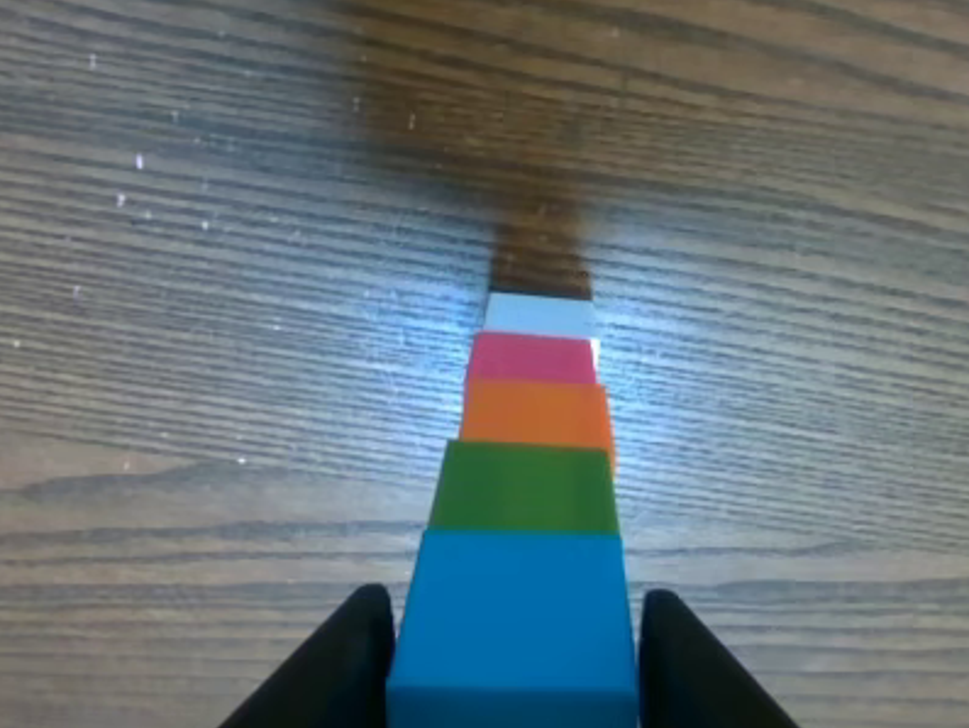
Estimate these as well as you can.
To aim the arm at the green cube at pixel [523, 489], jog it 0 mm to the right and 12 mm up.
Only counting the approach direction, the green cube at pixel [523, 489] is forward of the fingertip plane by 12 mm.
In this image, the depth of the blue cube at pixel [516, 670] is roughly 77 mm.
